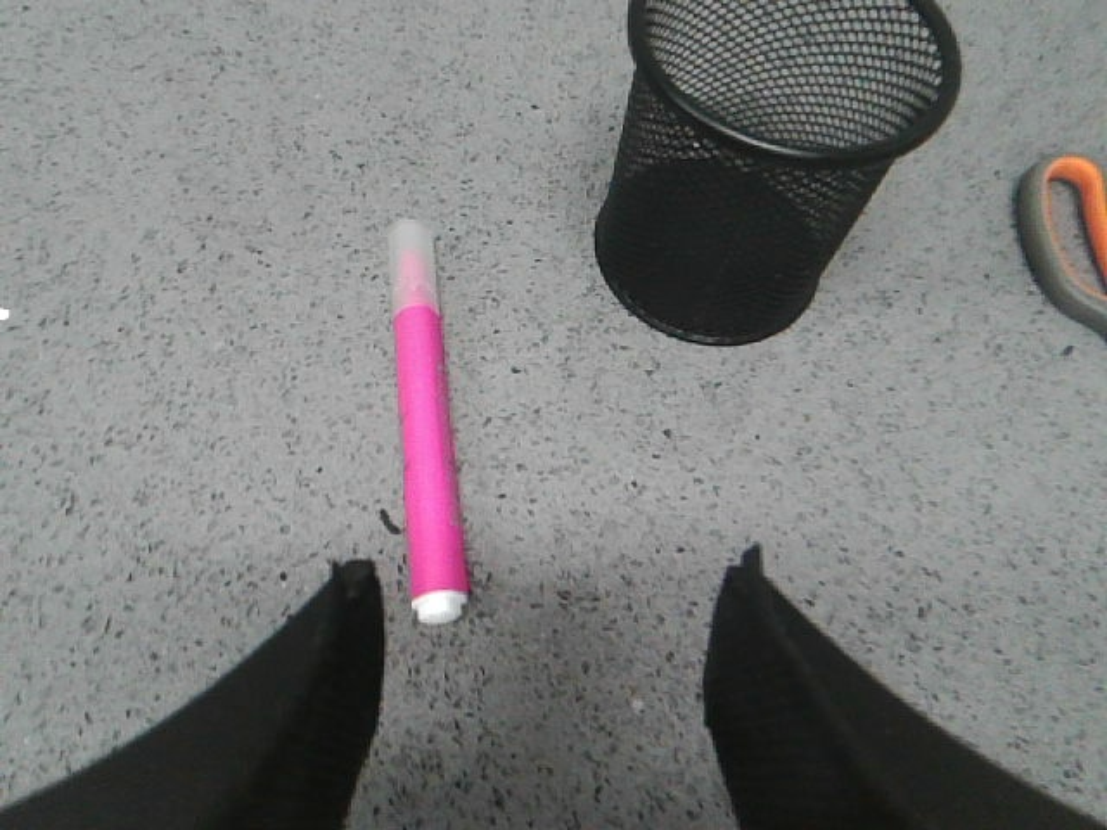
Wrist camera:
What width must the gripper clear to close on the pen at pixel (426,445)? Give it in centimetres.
1.4 centimetres, roughly.
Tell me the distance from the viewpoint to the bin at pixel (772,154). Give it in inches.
Looks like 8.1 inches.
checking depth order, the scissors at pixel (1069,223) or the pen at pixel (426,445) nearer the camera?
The pen is the nearer one.
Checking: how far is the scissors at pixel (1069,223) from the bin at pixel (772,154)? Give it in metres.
About 0.184 metres.
